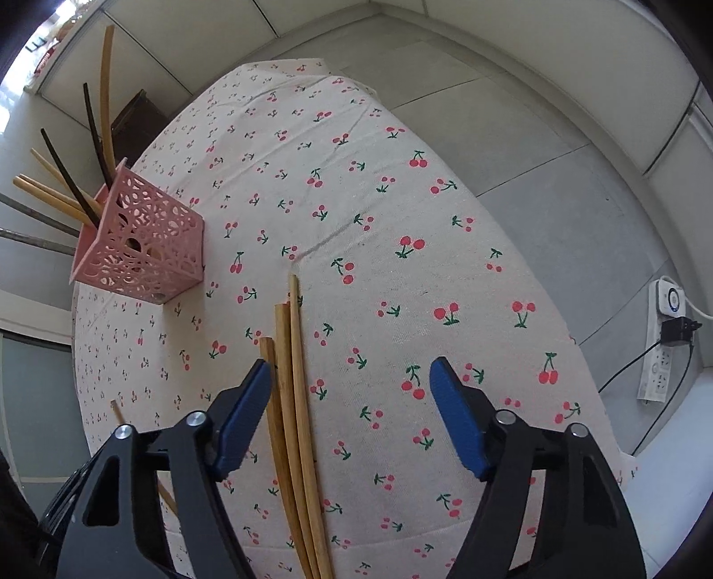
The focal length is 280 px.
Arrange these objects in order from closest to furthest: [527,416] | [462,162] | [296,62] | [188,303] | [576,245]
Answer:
1. [527,416]
2. [188,303]
3. [296,62]
4. [576,245]
5. [462,162]

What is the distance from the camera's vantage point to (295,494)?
13.7cm

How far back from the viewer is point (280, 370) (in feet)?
0.528

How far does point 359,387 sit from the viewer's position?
147 mm

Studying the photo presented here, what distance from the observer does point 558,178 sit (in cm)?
37.0

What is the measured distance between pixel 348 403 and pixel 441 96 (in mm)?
650

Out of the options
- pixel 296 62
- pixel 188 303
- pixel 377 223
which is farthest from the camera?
pixel 296 62

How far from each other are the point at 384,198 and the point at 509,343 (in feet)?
0.378

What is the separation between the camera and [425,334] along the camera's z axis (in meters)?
0.143

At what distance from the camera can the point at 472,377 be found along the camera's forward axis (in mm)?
129

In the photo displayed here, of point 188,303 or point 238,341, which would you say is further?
point 188,303

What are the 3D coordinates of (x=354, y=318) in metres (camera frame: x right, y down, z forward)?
(0.001, 0.014, 0.157)

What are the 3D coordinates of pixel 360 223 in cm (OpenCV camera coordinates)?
(0.5, -4.5, 17.0)

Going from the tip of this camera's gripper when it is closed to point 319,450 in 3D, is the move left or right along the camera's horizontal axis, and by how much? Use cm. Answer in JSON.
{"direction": "left", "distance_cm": 2.0}

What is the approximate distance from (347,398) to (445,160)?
0.464 meters

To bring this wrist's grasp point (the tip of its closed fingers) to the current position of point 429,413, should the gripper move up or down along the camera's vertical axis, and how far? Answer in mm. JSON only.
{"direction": "down", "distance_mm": 27}

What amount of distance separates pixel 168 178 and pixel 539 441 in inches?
15.48

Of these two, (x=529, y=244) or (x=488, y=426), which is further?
(x=529, y=244)

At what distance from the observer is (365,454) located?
137 millimetres

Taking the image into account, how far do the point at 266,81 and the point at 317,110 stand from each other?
11.6cm

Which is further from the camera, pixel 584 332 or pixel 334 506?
pixel 584 332

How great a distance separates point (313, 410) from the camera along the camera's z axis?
152 mm

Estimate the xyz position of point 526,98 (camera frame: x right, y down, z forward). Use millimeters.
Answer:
(411, -461, 421)

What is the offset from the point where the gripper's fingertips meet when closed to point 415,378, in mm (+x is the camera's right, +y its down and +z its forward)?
(33, 8, 10)

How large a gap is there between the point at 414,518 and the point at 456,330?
0.114 metres

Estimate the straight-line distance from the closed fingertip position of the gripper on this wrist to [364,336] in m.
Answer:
0.028

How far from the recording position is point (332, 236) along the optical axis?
0.174 meters
